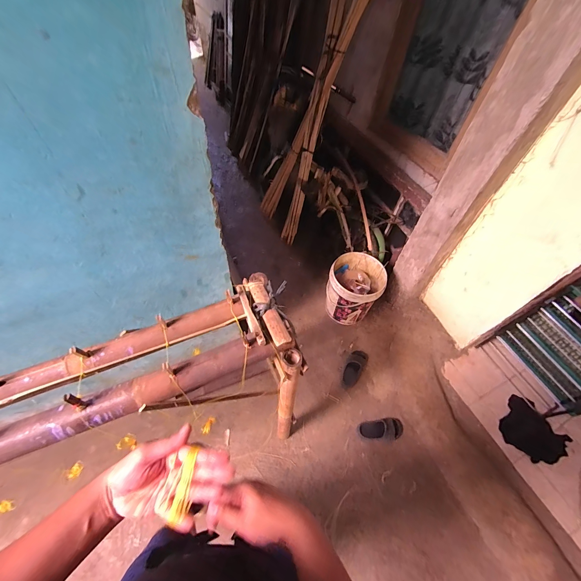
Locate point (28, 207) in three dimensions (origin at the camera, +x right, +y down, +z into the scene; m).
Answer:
(-0.577, -0.183, 0.616)

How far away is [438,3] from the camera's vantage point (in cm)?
129.9

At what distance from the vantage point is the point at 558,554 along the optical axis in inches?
48.63

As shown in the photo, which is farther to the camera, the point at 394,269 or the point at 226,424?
the point at 394,269

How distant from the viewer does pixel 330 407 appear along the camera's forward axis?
4.962 feet

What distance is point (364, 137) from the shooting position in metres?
1.83

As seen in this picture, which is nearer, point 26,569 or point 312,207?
point 26,569

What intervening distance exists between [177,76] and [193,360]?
1.938ft

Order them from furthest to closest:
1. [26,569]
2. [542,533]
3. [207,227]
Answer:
[542,533]
[207,227]
[26,569]

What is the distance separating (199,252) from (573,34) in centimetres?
119.6

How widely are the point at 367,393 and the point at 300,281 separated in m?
0.83

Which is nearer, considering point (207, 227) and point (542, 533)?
point (207, 227)

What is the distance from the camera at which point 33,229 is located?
2.140 ft

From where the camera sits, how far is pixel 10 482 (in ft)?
4.09

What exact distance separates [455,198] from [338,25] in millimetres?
1146

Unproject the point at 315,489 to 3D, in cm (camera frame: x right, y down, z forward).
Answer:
(11.8, 92.9, 130.6)

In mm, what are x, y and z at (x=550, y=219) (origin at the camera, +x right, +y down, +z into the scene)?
(993, -272, 1069)

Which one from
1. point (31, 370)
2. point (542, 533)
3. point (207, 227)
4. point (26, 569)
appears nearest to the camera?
point (26, 569)

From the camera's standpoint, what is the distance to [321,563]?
353 mm

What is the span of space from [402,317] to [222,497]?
1611 mm

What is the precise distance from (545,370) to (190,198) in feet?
6.61

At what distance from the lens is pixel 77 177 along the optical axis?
0.61m

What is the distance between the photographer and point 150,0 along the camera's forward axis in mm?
453
